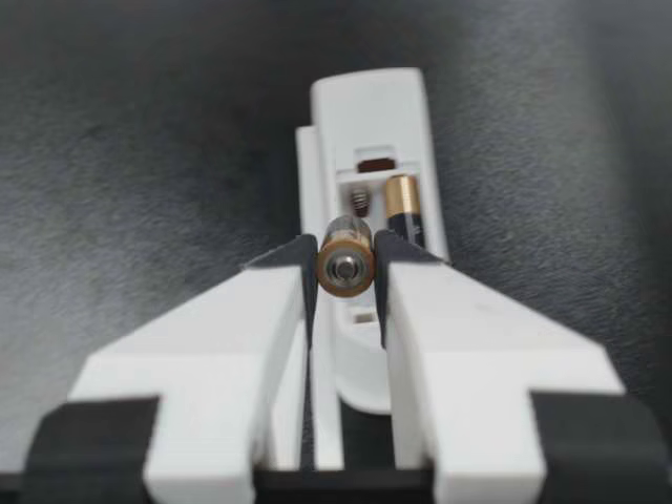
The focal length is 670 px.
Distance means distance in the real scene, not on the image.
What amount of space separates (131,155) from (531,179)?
17.4 centimetres

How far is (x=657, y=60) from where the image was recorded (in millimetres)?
295

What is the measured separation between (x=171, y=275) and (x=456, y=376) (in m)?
0.223

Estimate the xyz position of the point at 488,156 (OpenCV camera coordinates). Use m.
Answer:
(0.066, -0.044, 0.283)

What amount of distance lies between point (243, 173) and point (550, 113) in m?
0.135

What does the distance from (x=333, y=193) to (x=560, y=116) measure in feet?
0.361

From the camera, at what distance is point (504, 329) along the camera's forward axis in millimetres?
73

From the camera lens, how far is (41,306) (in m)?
0.272

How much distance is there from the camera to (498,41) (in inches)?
12.06

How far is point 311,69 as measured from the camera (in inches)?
12.16

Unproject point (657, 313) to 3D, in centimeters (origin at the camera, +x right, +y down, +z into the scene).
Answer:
(12.1, 1.9, 25.0)

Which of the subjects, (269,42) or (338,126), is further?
(269,42)

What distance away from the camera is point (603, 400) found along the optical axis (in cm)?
6.0

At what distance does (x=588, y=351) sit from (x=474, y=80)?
9.93 inches

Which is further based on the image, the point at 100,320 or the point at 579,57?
the point at 579,57

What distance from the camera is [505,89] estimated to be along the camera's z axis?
0.296 metres

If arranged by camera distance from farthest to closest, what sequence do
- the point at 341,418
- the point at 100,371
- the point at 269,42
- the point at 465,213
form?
the point at 269,42, the point at 465,213, the point at 341,418, the point at 100,371

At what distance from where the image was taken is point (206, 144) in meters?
0.298

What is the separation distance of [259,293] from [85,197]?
0.744ft

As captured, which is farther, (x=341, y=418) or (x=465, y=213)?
(x=465, y=213)

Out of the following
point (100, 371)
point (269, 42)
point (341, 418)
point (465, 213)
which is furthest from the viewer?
point (269, 42)

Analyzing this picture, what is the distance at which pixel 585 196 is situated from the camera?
0.890 feet

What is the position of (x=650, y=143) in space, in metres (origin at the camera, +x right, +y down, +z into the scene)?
(0.133, -0.050, 0.279)
